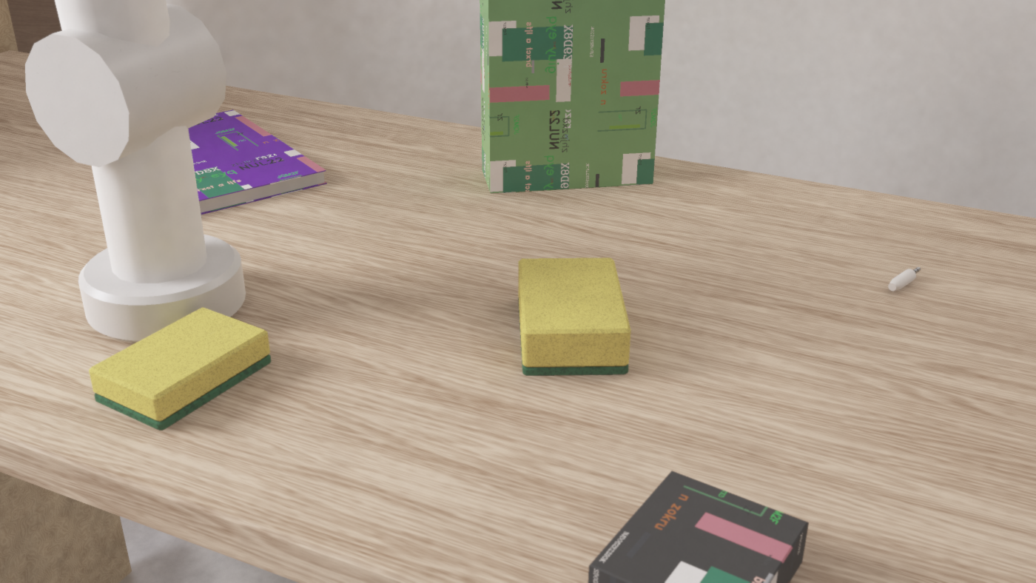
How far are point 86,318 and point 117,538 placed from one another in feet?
3.658

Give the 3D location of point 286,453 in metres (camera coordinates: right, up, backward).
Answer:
(-0.131, -0.092, -0.608)

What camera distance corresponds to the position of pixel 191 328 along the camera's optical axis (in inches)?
26.95

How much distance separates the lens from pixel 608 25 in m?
0.889

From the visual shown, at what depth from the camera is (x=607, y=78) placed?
910 millimetres

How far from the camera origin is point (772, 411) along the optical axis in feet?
2.120

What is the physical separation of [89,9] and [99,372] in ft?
0.704

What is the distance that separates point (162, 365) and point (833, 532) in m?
0.396

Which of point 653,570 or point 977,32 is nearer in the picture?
point 653,570

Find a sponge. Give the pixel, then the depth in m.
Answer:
[572, 317], 0.680 m

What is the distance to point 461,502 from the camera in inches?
22.45

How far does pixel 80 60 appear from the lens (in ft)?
2.072

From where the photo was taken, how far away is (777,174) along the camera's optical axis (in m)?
1.186

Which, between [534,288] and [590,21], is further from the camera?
[590,21]

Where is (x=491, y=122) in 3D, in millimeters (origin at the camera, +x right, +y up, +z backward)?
(-22, 144, -912)

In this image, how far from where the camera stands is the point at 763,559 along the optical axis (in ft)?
1.619

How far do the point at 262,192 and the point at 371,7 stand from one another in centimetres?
47.4

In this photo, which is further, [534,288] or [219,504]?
[534,288]
